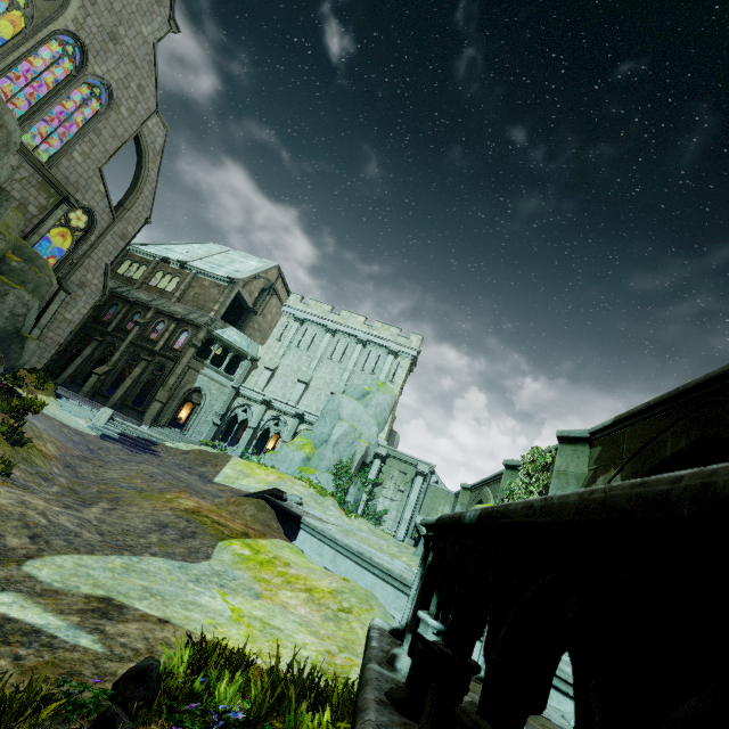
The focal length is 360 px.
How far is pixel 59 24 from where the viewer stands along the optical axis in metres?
19.7

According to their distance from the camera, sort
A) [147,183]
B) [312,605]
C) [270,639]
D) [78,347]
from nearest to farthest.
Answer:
[270,639], [312,605], [147,183], [78,347]

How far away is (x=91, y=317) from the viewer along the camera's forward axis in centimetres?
3192

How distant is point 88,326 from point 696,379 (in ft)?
128

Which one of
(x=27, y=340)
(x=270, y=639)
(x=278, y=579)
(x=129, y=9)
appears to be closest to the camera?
(x=270, y=639)

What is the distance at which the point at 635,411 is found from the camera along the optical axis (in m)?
7.80

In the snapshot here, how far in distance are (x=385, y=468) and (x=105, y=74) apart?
3226cm

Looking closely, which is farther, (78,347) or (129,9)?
(78,347)

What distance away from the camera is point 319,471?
88.1 ft

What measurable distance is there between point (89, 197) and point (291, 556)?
1067 inches

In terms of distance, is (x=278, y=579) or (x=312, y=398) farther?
(x=312, y=398)

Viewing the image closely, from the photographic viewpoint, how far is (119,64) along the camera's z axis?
2308cm

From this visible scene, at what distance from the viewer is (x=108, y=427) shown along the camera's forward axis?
19.3m

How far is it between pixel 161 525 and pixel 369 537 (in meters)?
11.1

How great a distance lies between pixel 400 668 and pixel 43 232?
96.0 feet

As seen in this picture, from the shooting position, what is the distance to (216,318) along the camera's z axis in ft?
108

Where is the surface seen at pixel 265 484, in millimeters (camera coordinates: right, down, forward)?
(-5592, 6820, 20688)

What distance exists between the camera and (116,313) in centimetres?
3228

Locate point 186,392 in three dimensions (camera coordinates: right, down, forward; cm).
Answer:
(-1465, 229, 2995)

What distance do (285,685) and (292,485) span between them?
66.2 feet

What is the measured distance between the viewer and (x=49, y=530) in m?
5.70

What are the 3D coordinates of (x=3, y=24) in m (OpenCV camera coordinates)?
(-25.13, -23.70, 25.41)

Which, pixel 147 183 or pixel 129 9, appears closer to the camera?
pixel 129 9
